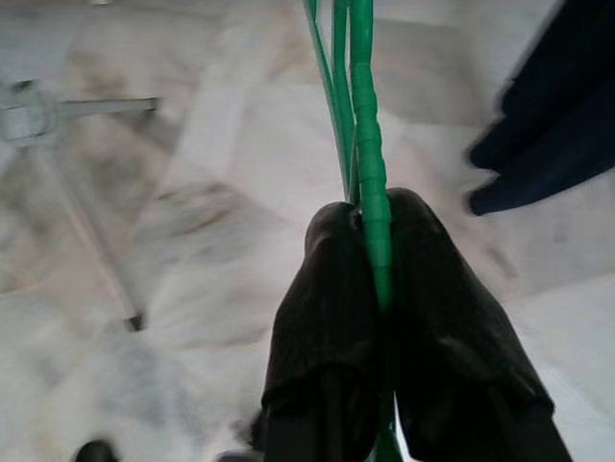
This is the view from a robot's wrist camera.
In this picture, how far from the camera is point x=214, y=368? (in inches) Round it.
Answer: 26 inches
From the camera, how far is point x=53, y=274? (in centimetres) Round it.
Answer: 76 centimetres
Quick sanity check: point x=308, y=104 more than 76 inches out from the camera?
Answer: no
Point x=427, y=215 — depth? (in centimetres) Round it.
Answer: 7 centimetres
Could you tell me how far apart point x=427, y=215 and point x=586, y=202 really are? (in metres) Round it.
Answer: 0.92 metres
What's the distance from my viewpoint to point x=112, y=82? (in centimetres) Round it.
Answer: 84 centimetres
